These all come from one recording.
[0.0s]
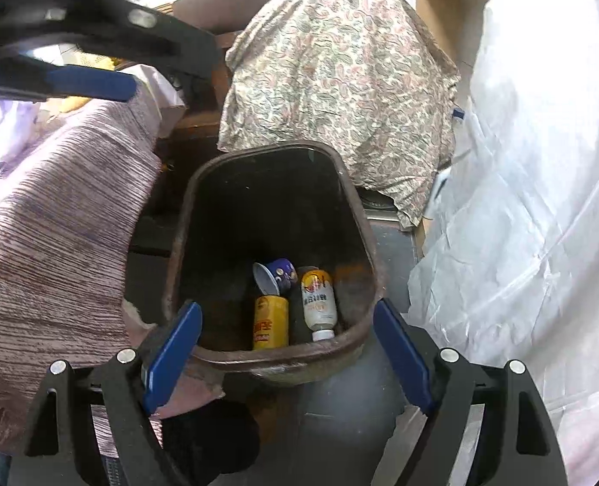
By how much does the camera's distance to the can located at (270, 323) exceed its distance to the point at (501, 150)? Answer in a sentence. Along the viewing axis, the can located at (270, 323) lies beyond the point at (501, 150) by 8 inches.
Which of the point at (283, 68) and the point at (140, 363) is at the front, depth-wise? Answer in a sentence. In the comparison between the point at (283, 68) and the point at (140, 363), the closer to the camera is the point at (140, 363).
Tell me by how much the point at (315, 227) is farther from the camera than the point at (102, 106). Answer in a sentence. The camera's distance to the point at (315, 227) is greater than its distance to the point at (102, 106) by 12 inches.
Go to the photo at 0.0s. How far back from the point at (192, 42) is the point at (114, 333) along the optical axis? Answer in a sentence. Depth-wise, the point at (114, 333) exceeds the point at (192, 42) by 4 inches.
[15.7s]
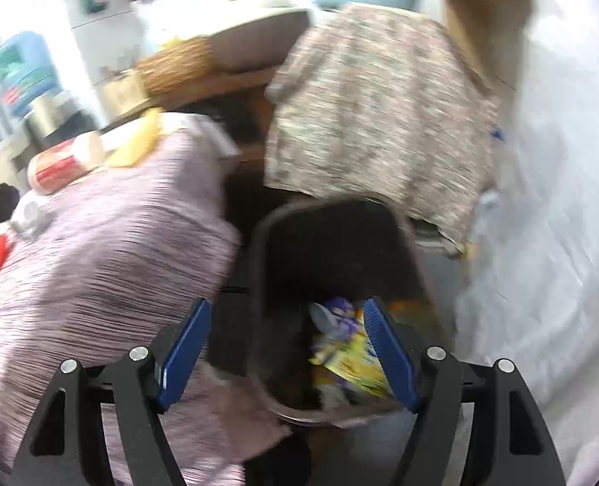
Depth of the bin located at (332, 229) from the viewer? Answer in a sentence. From where the picture was taken, the bin located at (332, 229) is about 17 inches away.
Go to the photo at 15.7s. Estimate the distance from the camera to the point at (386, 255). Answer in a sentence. Looking through the camera, the point at (386, 255) is about 16 inches away.
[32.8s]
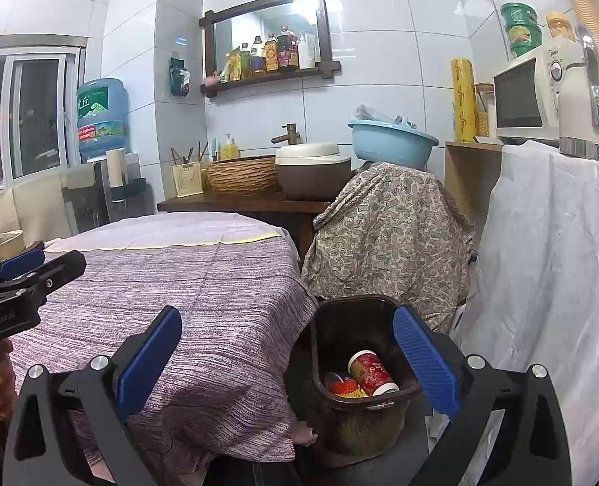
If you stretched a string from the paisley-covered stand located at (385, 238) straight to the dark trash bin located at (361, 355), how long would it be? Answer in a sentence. The Euclidean distance from the paisley-covered stand located at (385, 238) to the dark trash bin located at (361, 355) measures 15 inches.
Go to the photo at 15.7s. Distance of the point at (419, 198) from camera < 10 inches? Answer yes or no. no
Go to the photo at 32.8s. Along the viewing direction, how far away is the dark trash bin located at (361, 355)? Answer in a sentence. The dark trash bin located at (361, 355) appears at a camera distance of 25 inches.
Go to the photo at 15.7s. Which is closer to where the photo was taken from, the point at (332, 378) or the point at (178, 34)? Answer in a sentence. Looking at the point at (332, 378) and the point at (178, 34), the camera sits closer to the point at (332, 378).
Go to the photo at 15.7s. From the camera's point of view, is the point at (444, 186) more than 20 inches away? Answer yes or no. yes
